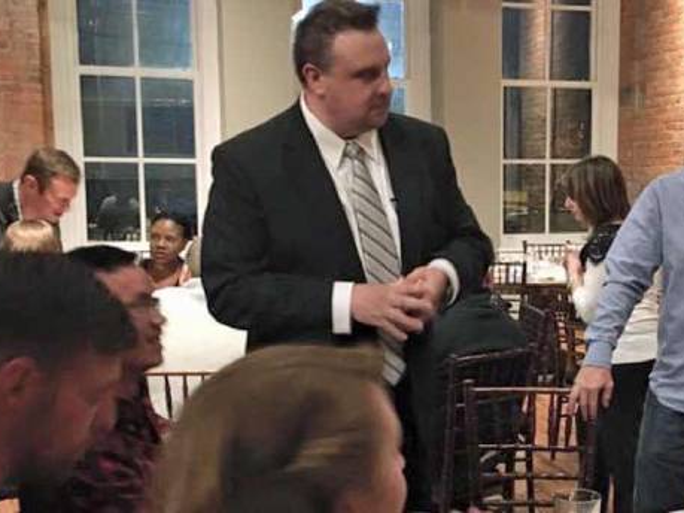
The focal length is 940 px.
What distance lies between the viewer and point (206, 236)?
1.63m

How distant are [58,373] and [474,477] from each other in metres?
1.43

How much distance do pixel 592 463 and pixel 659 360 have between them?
318 millimetres

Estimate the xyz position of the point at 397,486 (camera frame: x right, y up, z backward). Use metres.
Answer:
(0.06, -0.25, -1.03)

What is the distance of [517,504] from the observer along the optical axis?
7.46 ft

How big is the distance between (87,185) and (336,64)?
5.01 m

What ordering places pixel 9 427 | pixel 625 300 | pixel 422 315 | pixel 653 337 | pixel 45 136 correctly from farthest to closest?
pixel 45 136 → pixel 653 337 → pixel 625 300 → pixel 422 315 → pixel 9 427

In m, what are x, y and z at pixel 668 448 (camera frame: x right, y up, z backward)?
(0.77, -0.45, -2.14)

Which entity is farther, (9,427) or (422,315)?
(422,315)

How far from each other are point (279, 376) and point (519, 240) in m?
6.22

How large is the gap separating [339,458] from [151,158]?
5669mm

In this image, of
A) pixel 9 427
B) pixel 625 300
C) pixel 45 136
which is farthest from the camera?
pixel 45 136

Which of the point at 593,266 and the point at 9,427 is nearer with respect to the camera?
the point at 9,427

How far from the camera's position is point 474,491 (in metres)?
2.36

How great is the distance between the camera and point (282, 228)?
1587 millimetres

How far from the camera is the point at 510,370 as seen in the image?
8.86 ft

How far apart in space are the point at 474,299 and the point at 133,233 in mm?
3952

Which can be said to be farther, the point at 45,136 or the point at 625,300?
the point at 45,136

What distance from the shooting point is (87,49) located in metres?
6.20

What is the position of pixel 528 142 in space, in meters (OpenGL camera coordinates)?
(1.43, 0.88, -7.13)

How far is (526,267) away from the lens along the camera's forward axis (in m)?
5.66

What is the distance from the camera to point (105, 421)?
1.33 meters

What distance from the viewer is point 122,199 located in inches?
251
